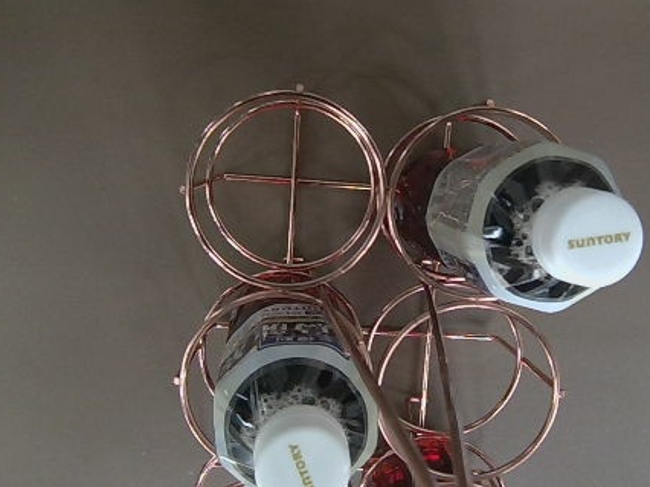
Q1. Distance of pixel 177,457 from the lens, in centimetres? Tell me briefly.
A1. From the viewpoint of this photo, pixel 177,457 is 44.3 centimetres away.

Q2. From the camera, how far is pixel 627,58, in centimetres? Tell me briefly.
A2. In camera coordinates, pixel 627,58 has a depth of 42.0 centimetres.

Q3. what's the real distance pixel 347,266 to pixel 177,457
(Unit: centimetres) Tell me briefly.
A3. The distance from pixel 347,266 to pixel 177,457 is 15.9 centimetres.

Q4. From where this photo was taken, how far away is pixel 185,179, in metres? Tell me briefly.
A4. From the viewpoint of this photo, pixel 185,179 is 0.422 metres away.

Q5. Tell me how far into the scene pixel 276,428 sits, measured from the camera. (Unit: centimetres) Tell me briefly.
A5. The distance from the camera to pixel 276,428 is 23.0 centimetres.

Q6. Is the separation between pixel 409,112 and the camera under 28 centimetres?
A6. nope

